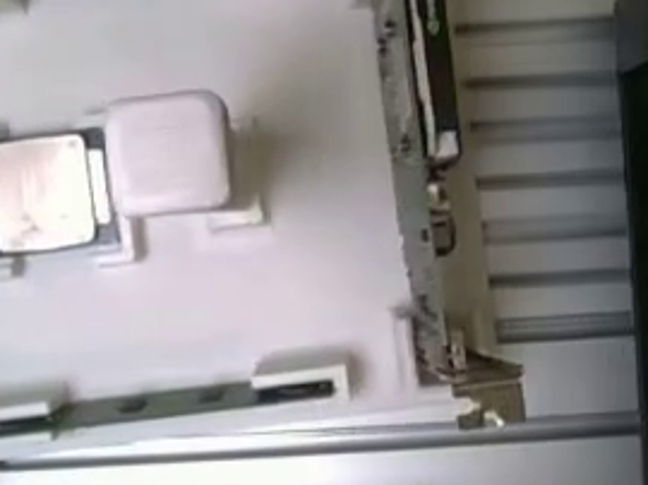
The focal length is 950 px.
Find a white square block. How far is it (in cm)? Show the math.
Pixel: (166, 142)
Edges: (109, 159), (226, 149)
Apparent size = sqrt((226 - 109)**2 + (159 - 149)**2) = 117 px
Actual size ~ 2.9 cm
Depth = focal length * actual size / apparent size = 950 * 2.9 / 117 = 23.5 cm
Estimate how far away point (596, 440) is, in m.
0.375
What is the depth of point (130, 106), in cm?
23.1
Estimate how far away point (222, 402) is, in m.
0.352
